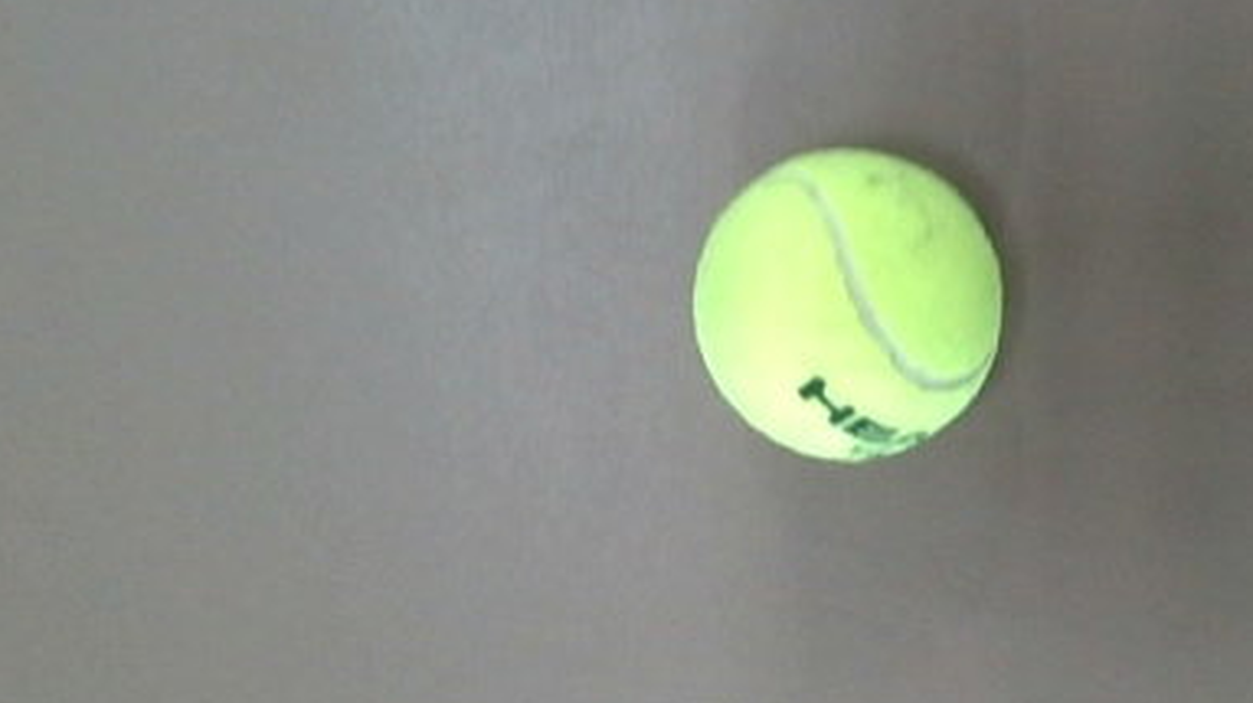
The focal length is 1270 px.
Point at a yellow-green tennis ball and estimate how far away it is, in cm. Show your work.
Position in the image: (848, 292)
Opposite edges: (847, 148), (847, 459)
Size in pixels = 459 - 148 = 311 px
Real size ≈ 6.4 cm
Distance = focal length * real size / size in pixels = 1270 * 6.4 / 311 = 26.1 cm
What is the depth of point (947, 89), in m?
0.29
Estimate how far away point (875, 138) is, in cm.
29.6
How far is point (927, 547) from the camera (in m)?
0.31
